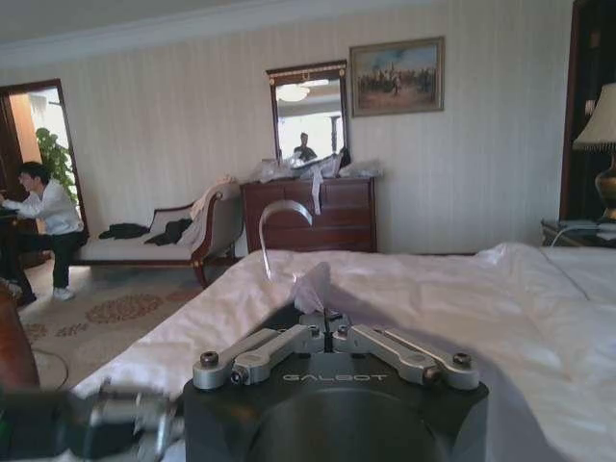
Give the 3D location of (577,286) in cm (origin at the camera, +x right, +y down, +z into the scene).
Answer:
(78.3, 15.0, 106.6)

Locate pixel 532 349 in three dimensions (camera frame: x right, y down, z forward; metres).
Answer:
(0.509, 0.258, 0.828)

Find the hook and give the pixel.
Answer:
(264, 233)

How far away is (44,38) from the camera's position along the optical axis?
13.073ft

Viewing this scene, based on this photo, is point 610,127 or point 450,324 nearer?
point 450,324

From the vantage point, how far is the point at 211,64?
3698mm

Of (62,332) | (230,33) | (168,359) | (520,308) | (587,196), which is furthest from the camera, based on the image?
(230,33)

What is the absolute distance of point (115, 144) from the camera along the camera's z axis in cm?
410.9

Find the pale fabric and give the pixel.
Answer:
(310,285)

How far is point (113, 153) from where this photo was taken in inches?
162.96

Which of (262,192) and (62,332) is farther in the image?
(262,192)

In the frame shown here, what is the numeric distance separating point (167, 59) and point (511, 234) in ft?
12.239

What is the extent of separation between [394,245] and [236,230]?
1.556 metres

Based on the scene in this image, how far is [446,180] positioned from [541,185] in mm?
801

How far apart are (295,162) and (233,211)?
0.746 meters

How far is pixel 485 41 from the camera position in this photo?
314.8 cm

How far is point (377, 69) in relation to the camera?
11.036 ft

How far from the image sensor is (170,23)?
12.118 ft

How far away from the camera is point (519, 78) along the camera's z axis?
3.149 metres
